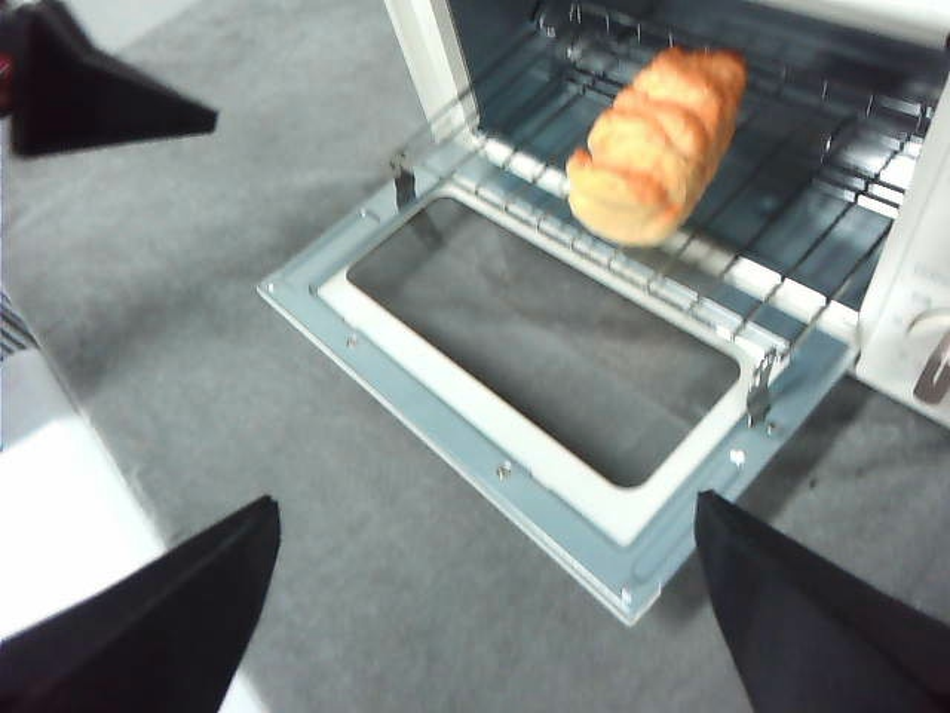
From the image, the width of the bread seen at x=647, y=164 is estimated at 5.6 centimetres.
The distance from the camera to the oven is 37.4 centimetres.
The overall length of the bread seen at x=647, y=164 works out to 10.8 centimetres.
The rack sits 33.2 centimetres from the camera.
